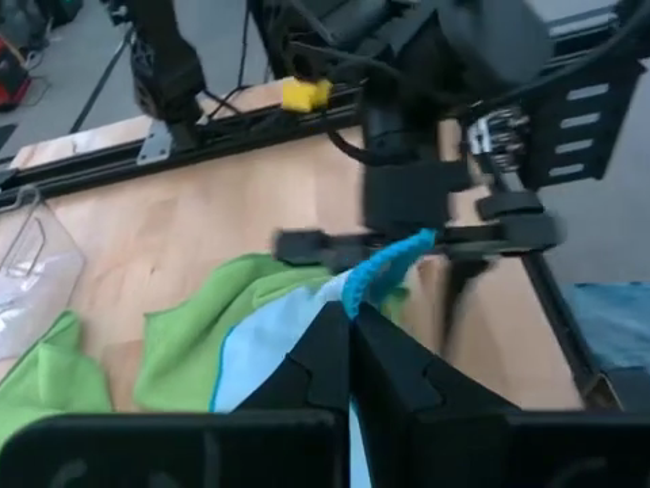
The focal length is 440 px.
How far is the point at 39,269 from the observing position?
55.3 cm

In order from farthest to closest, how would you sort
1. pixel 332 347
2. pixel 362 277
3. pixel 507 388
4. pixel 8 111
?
1. pixel 8 111
2. pixel 507 388
3. pixel 362 277
4. pixel 332 347

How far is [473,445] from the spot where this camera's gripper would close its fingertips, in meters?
0.067

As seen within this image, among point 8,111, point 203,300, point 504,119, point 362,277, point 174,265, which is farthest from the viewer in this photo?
point 8,111

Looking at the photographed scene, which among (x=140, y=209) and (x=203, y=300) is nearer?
(x=203, y=300)

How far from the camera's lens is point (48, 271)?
0.545m

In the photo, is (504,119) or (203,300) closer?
(203,300)

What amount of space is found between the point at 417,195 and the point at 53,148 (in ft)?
2.496

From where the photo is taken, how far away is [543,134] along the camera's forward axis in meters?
0.624

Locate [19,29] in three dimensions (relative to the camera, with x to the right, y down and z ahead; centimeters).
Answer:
(-291.6, -204.9, 404.4)

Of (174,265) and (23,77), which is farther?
(23,77)

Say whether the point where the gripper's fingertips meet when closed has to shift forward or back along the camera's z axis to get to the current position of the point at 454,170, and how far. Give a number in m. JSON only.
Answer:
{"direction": "forward", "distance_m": 0.138}

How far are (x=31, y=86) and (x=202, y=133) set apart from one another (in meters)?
3.857

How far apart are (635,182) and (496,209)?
1363 mm

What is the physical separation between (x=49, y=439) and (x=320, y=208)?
483 millimetres

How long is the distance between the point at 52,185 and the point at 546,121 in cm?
73.0

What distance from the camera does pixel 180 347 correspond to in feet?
1.334

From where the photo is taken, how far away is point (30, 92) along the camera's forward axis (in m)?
3.455

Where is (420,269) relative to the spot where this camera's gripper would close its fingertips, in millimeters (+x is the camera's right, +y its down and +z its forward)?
(85, 4, 315)

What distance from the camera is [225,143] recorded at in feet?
2.039

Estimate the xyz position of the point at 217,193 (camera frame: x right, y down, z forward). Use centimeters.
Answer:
(-14.3, -6.7, 57.7)

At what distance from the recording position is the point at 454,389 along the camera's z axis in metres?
0.064

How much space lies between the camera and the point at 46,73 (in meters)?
3.642

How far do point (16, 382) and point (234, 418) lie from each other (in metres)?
0.498

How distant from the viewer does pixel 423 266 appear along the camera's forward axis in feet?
1.393

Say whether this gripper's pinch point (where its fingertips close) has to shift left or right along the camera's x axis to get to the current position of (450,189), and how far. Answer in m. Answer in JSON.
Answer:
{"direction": "right", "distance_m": 0.065}

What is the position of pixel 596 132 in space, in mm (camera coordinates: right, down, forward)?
(377, -155, 620)
